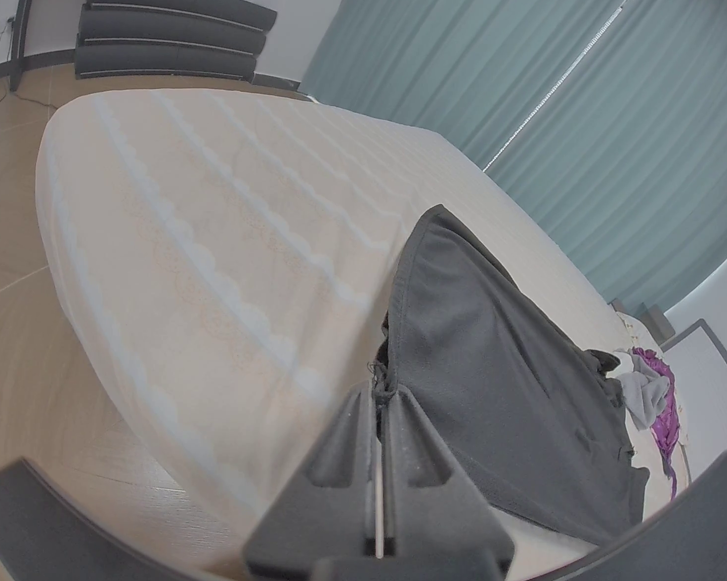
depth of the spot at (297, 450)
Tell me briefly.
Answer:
The range from the camera to the spot at (297, 450) is 134 millimetres.
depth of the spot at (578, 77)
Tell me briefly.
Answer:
The range from the camera to the spot at (578, 77) is 839 millimetres.
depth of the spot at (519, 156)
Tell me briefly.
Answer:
The range from the camera to the spot at (519, 156) is 1274 millimetres.
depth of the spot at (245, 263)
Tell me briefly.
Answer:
The range from the camera to the spot at (245, 263) is 181 millimetres.
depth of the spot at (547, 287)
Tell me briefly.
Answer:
The range from the camera to the spot at (547, 287) is 539 millimetres.
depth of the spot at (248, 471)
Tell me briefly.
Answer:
The range from the camera to the spot at (248, 471) is 120 millimetres.
